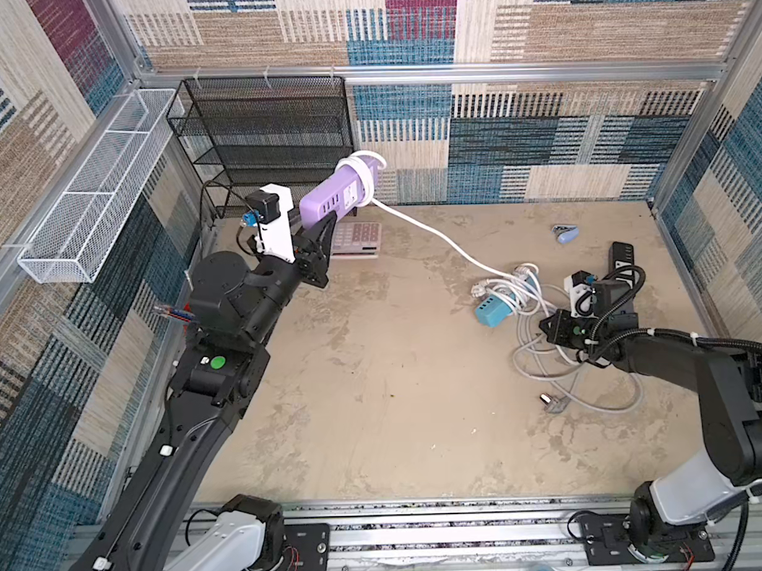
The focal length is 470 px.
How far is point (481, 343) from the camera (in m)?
0.98
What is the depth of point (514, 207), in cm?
127.2
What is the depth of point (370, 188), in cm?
69.7
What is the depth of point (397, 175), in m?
1.20
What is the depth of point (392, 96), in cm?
102.6
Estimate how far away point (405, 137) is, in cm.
110.9
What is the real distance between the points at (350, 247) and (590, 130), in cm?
63.3
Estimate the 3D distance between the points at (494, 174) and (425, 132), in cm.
21.8
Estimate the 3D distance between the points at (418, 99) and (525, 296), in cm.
48.7
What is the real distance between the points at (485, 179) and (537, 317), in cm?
39.2
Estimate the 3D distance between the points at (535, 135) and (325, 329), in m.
0.66
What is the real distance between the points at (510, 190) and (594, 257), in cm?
27.5
